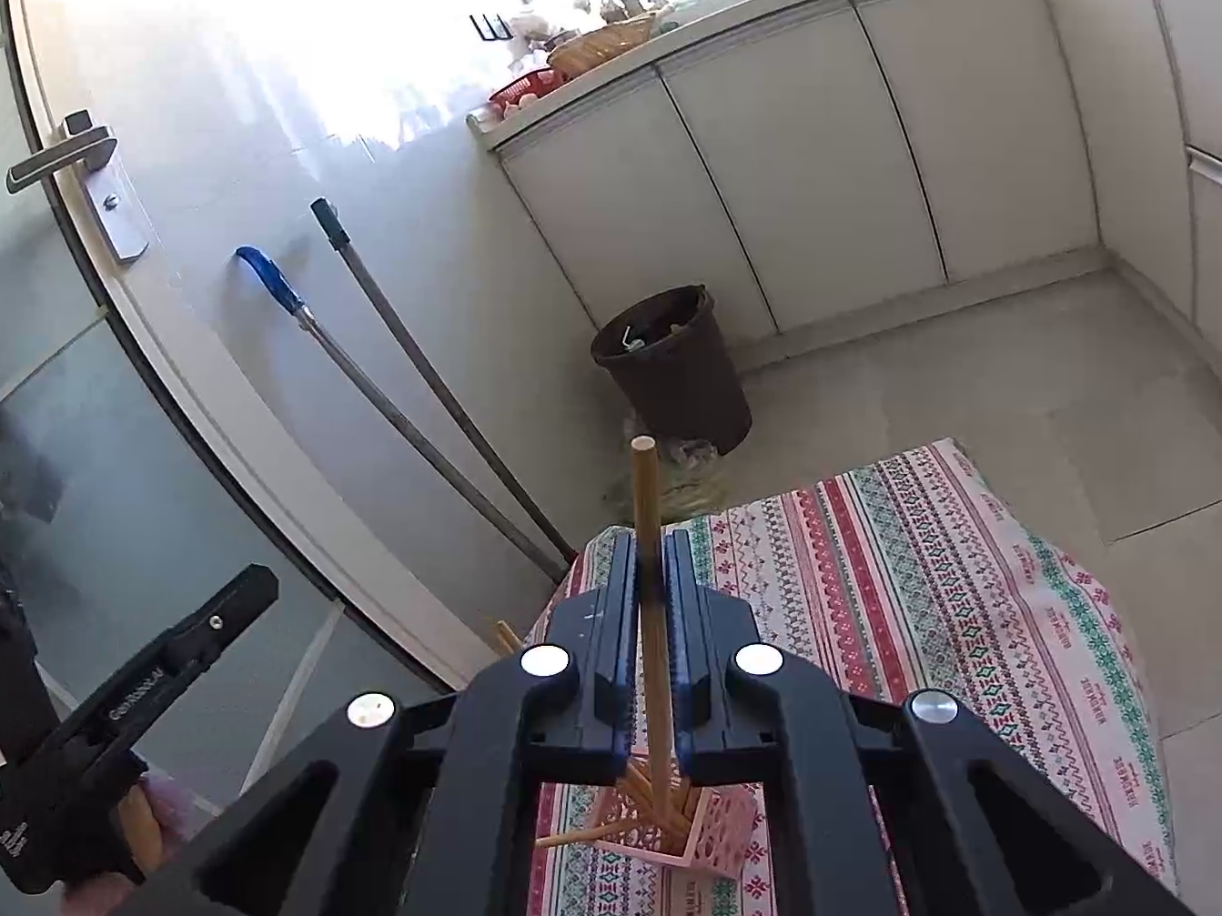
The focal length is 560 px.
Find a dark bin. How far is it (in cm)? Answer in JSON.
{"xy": [679, 382], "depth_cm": 104.4}
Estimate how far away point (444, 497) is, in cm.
78.3
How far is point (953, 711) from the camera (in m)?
0.064
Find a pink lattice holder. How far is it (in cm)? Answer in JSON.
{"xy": [724, 817], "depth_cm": 28.8}
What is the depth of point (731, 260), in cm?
116.5
